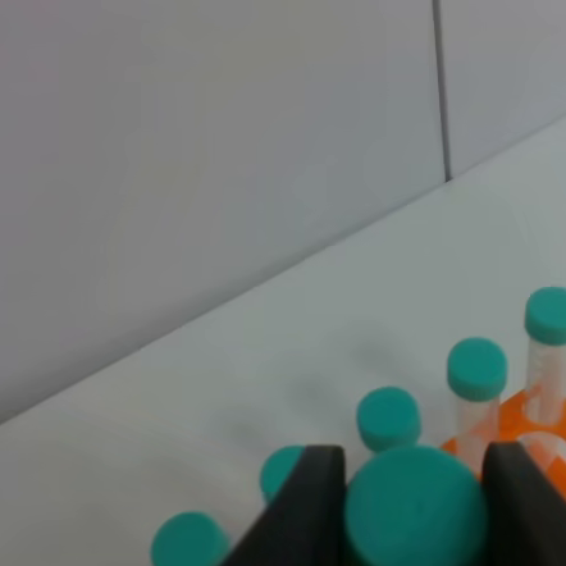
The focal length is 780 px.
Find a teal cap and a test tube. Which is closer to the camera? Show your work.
Teal cap: at (414, 506), depth ≈ 10.5 cm
Test tube: at (477, 364), depth ≈ 25.6 cm
Comparison: 10.5 < 25.6
Closer to the camera: teal cap
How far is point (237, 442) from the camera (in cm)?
39.8
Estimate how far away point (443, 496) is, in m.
0.107
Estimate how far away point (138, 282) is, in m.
0.417
